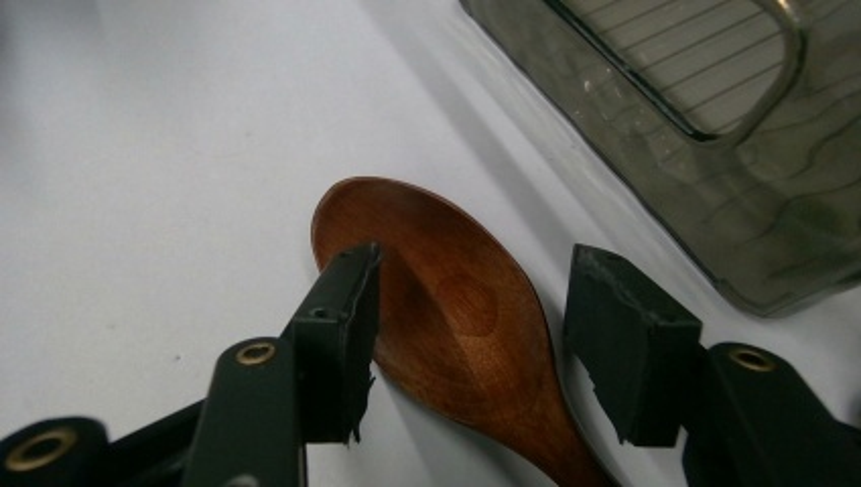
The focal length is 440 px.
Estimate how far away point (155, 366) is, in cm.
11.4
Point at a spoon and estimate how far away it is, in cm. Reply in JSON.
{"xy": [464, 352], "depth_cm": 9.2}
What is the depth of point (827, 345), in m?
0.104
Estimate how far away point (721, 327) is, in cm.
10.7
